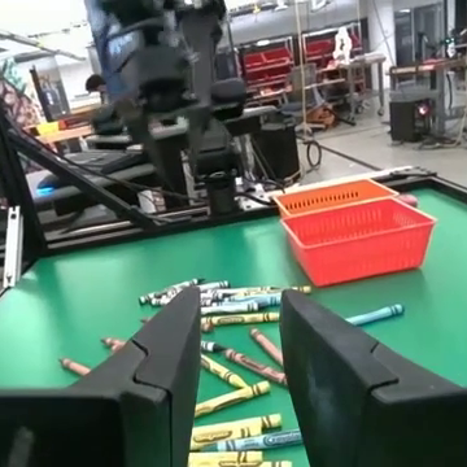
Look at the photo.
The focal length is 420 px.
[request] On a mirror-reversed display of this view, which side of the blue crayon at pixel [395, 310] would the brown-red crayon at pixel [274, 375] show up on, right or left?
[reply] right
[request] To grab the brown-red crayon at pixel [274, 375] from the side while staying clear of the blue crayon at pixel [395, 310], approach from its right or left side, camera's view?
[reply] left
